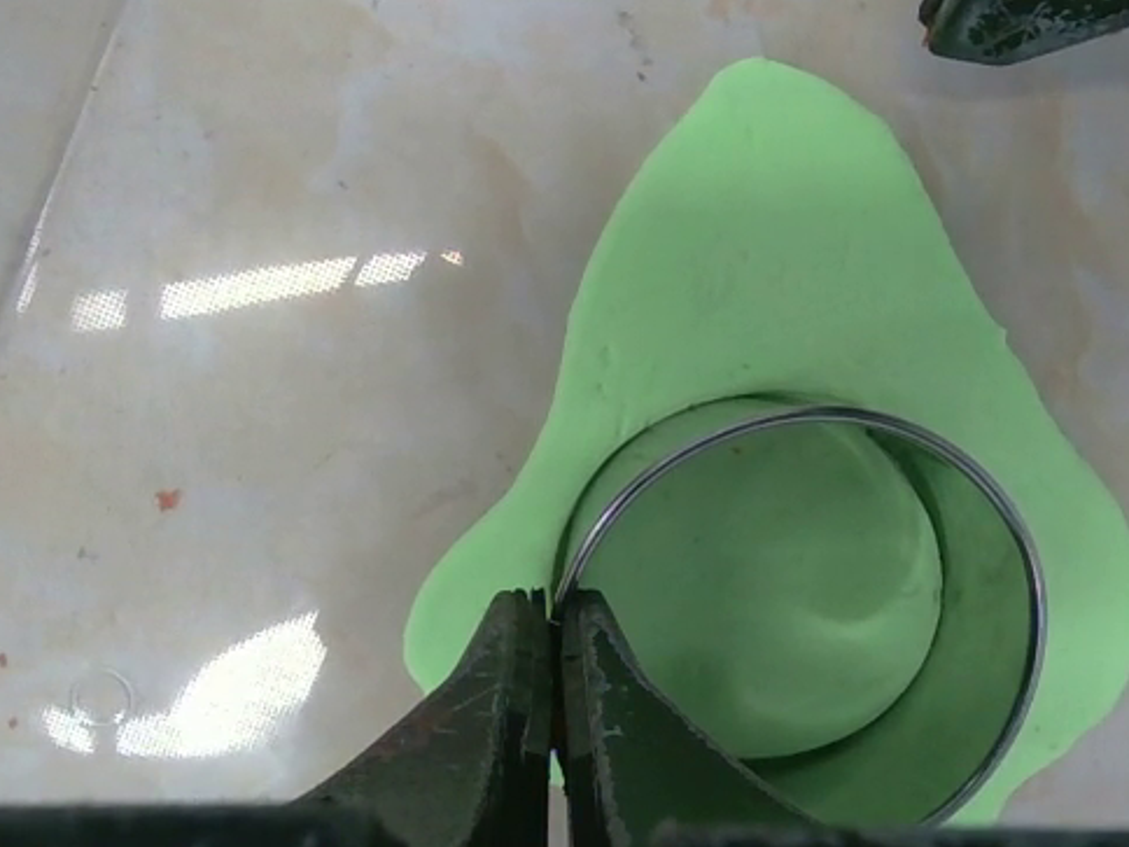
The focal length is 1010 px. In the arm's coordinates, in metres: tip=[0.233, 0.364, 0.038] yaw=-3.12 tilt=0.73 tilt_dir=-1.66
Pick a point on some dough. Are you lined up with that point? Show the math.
Dough: at (810, 236)
Where the gripper would land, going straight down: (545, 574)
Offset right in the image ≈ 0.041 m
Offset up in the image ≈ 0.057 m
Image right, in the arm's axes = (cos(yaw), sin(yaw)) = (cos(-3.12), sin(-3.12)) = (-1.000, -0.022)
Image up, in the arm's axes = (-sin(yaw), cos(yaw)) = (0.022, -1.000)
Move = offset right · image right + offset up · image up = 0.041 · (-1.000, -0.022) + 0.057 · (0.022, -1.000) = (-0.040, -0.058) m
Goal = tip + move = (0.233, 0.364) + (-0.040, -0.058) = (0.193, 0.306) m
Length of the move = √((-0.040)² + (-0.058)²) = 0.070 m
Lined up (within 0.02 m)? 0.070 ≥ 0.02, so no
